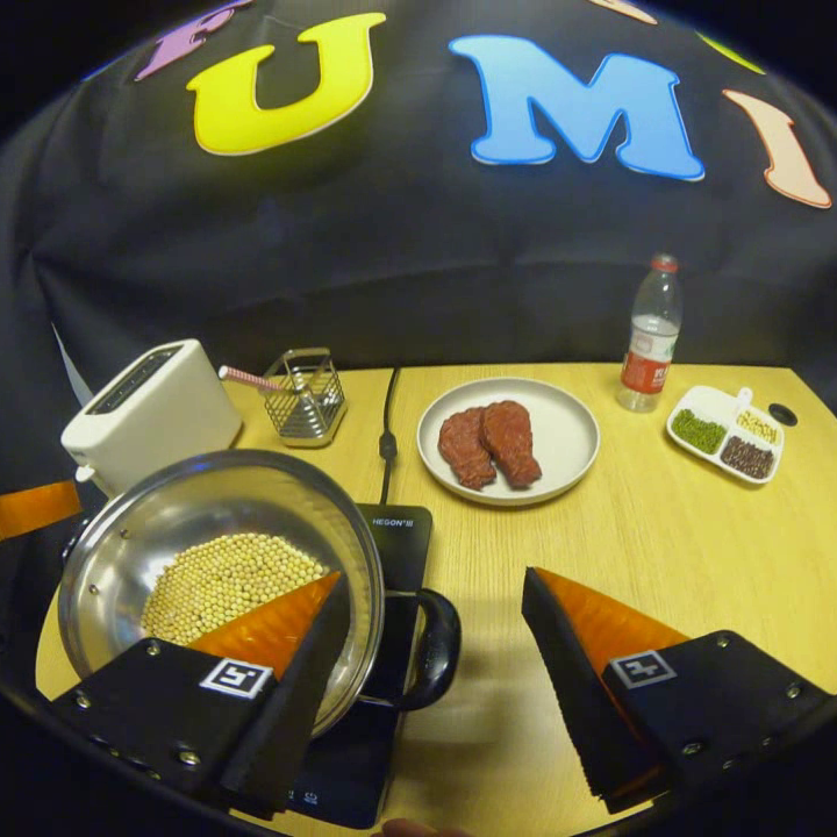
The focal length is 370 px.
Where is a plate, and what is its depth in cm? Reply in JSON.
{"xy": [566, 428], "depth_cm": 43.3}
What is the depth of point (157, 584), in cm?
21.2
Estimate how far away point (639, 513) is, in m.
0.325
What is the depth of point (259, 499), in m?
0.253
